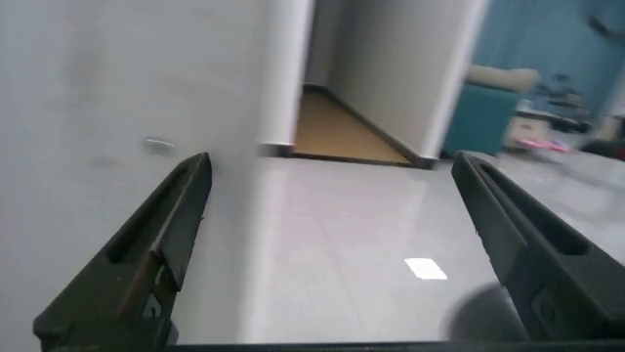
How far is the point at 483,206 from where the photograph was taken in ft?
0.312

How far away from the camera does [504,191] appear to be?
9.2 centimetres

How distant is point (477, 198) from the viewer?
0.326 ft

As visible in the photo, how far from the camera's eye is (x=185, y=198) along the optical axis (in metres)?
0.091

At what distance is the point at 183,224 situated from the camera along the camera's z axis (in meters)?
0.091
